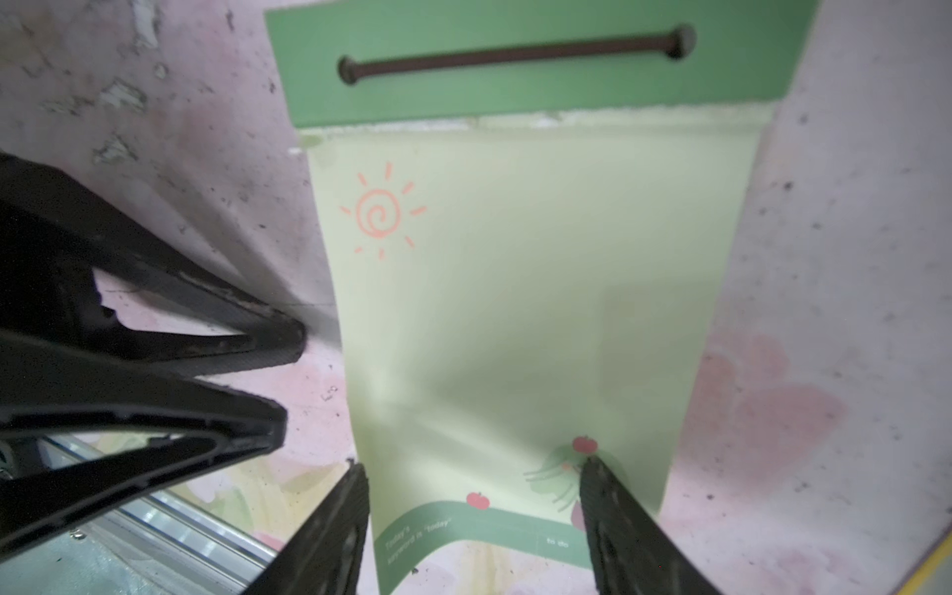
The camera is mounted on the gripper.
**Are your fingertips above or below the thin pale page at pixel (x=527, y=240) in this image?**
below

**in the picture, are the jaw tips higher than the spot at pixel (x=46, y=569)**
yes

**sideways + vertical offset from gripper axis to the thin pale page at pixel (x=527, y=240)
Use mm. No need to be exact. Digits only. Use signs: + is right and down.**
(12, -65)

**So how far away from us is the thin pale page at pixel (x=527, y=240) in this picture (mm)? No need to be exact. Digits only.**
73

